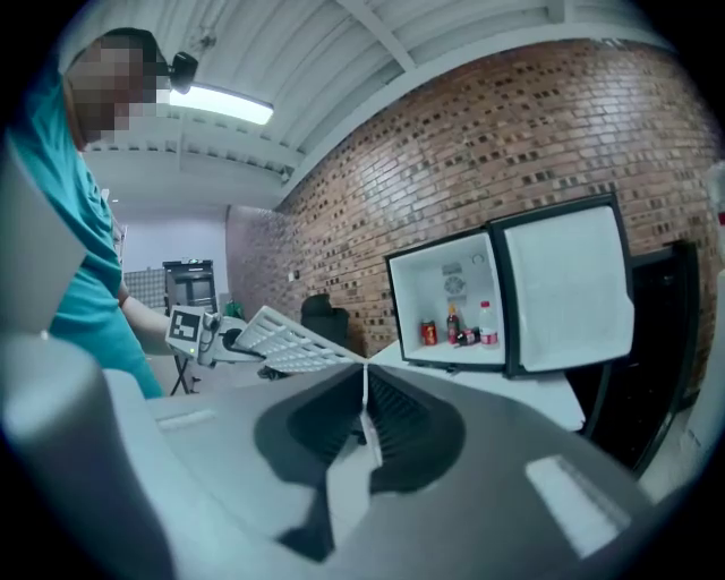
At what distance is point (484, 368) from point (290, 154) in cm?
255.4

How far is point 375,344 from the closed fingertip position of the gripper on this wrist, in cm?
115.8

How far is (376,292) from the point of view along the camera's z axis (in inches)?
45.64

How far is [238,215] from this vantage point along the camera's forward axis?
3.55 metres

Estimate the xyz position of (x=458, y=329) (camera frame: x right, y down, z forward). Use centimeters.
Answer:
(38.7, 19.2, 65.6)

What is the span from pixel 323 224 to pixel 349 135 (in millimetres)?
837

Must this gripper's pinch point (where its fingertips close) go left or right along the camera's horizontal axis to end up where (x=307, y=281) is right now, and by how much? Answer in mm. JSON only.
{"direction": "left", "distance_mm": 605}

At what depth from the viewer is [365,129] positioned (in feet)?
3.56

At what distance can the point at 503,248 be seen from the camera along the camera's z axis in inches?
14.80

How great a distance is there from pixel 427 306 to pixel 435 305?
3.9cm

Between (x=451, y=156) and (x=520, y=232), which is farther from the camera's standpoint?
(x=451, y=156)

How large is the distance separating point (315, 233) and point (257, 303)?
2.37 meters

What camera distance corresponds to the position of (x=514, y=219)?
0.34m

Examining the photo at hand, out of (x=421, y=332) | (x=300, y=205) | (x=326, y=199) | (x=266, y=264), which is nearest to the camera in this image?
(x=421, y=332)

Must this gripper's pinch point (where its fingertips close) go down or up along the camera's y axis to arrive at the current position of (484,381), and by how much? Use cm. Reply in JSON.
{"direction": "down", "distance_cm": 25.8}

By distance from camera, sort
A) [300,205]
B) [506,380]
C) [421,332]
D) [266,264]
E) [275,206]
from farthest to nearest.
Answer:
[266,264]
[275,206]
[300,205]
[421,332]
[506,380]

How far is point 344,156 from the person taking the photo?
125.0cm

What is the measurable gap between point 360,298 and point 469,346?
0.81 meters

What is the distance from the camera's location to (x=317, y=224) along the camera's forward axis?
1.54 meters

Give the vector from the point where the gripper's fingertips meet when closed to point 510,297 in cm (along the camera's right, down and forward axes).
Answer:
(39.0, -1.6, 26.8)

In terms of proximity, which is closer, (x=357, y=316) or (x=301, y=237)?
(x=357, y=316)

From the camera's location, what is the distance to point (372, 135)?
1.06 m

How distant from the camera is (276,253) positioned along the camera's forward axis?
2197 millimetres

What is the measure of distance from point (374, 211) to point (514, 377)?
1.15m

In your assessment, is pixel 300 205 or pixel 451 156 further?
pixel 300 205

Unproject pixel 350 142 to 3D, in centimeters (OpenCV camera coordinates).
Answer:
(-13.4, -119.8, 119.7)

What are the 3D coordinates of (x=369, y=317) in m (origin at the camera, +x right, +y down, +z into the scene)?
(0.025, 0.247, 1.216)
